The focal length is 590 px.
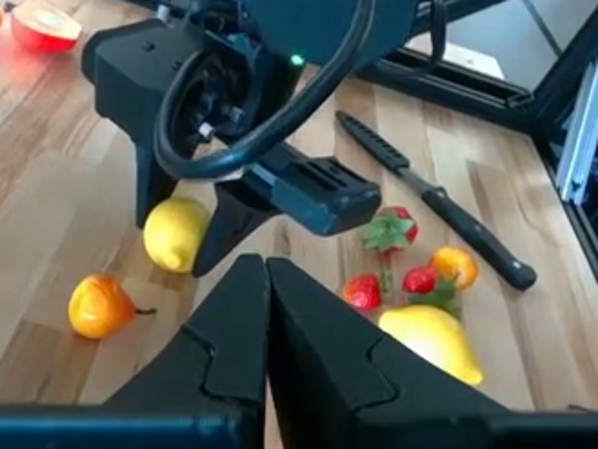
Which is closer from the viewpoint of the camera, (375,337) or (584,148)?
(375,337)

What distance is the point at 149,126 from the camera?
9.65 inches

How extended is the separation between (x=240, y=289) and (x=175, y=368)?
2.6 cm

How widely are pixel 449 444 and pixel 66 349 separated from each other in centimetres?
28.9

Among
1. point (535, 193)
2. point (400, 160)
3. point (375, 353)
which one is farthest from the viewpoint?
point (535, 193)

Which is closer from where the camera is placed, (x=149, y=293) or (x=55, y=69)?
(x=149, y=293)

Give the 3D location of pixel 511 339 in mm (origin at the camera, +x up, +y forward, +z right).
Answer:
(-78, 434, 143)

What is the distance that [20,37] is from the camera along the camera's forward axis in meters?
0.44

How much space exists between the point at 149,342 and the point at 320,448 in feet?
0.86

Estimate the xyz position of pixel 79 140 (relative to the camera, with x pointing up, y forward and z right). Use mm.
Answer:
(61, 410, -161)

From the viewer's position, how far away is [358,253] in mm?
438

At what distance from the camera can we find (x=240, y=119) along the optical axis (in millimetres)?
271

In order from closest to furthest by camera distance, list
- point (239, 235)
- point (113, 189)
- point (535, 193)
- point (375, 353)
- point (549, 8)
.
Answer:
point (375, 353) < point (239, 235) < point (113, 189) < point (535, 193) < point (549, 8)

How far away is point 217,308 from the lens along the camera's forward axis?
0.08 m

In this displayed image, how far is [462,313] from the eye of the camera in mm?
433

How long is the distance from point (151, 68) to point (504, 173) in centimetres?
44.4

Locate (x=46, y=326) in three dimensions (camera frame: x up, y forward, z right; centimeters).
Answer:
(-5.5, 30.0, -13.5)

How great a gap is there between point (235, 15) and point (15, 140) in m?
0.21

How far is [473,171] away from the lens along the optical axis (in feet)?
1.91

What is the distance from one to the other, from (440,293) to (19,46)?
15.13 inches

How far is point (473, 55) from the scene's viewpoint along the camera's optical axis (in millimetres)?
776

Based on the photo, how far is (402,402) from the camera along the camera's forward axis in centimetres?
6.2
